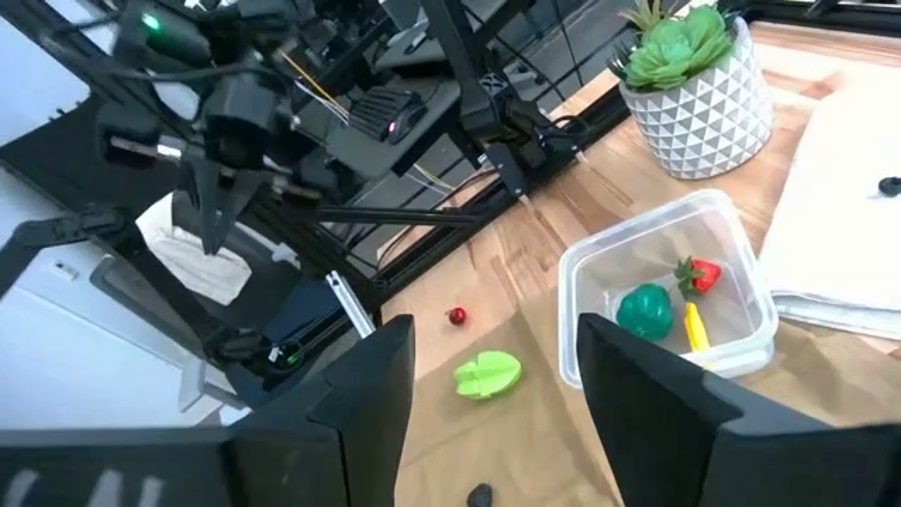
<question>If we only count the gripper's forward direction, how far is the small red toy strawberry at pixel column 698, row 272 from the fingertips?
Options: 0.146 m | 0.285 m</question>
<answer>0.285 m</answer>
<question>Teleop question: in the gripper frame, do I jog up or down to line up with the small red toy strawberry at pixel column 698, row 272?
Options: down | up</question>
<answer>down</answer>
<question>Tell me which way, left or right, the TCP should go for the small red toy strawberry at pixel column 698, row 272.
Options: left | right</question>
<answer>right</answer>
